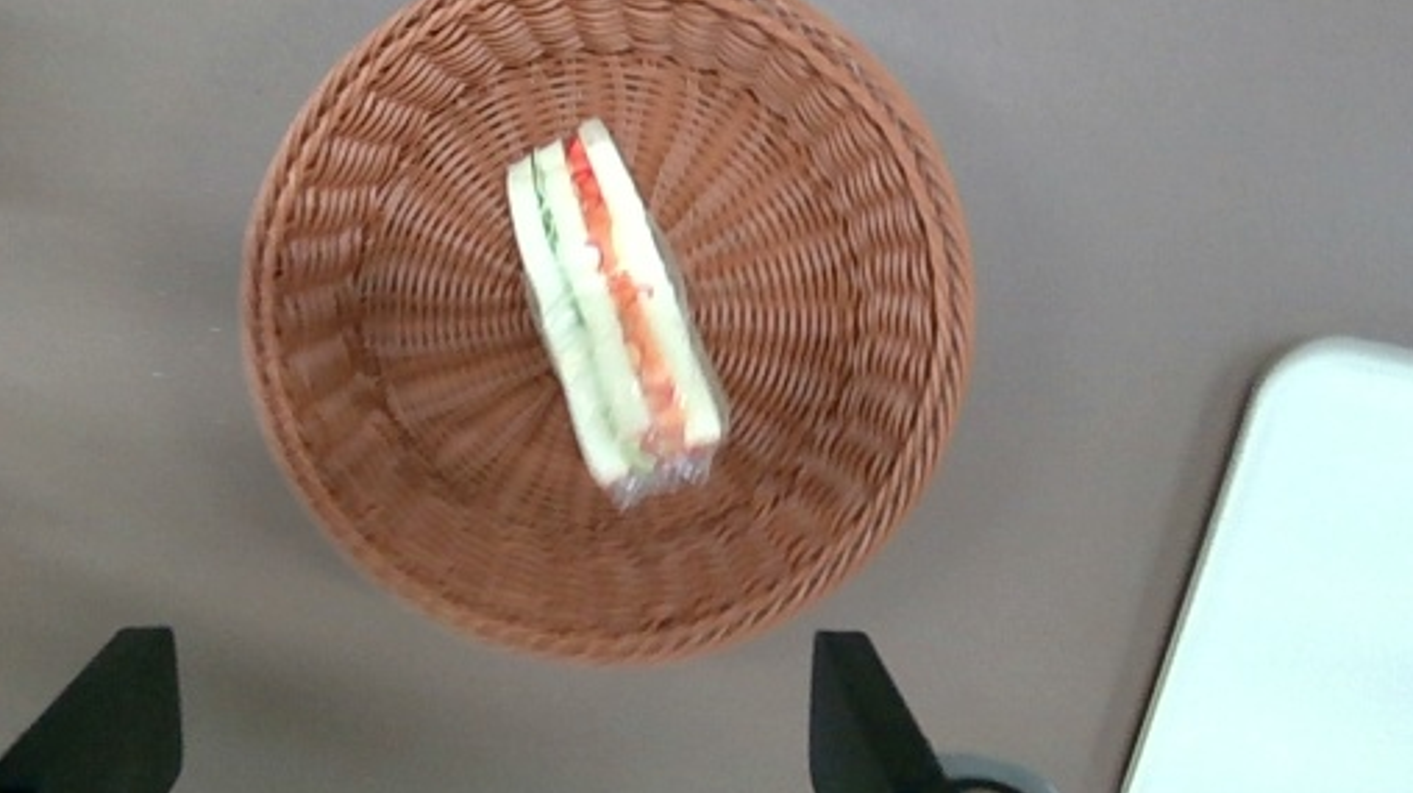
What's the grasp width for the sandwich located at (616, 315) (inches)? 2.1
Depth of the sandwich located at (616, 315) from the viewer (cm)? 38.9
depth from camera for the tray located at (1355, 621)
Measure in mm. 502
